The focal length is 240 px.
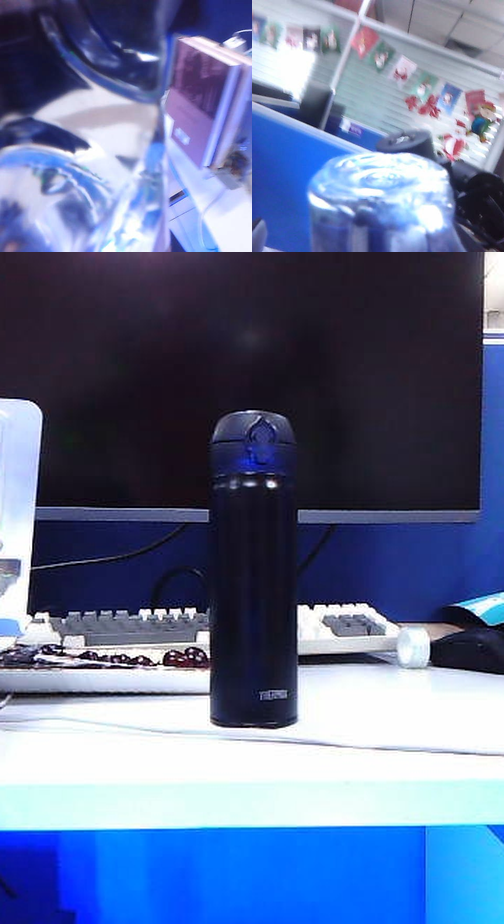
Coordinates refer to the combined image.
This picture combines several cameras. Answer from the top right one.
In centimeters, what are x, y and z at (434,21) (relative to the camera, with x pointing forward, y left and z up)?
(240.2, -57.0, 104.9)

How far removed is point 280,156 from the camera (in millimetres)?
755

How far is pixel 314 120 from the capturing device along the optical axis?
0.891 m

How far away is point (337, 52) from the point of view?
1.978 m

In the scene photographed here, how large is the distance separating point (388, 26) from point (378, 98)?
1.909 ft

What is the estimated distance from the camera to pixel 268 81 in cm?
200.5

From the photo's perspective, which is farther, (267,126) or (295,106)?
(295,106)

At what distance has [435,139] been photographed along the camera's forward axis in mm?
1888

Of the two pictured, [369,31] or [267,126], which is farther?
[369,31]

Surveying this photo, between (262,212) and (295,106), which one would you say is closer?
(262,212)

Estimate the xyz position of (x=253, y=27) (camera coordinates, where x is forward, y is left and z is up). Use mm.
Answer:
(2016, 1049, 824)

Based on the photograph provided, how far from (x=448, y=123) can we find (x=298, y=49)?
1.383 meters

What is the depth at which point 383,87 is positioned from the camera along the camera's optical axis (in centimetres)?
193.8

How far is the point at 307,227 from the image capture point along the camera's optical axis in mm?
749

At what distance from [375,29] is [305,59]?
63.4 centimetres

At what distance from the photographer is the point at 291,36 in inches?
78.82

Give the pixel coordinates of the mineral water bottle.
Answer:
(381,205)

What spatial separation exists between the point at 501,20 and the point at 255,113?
203.4cm
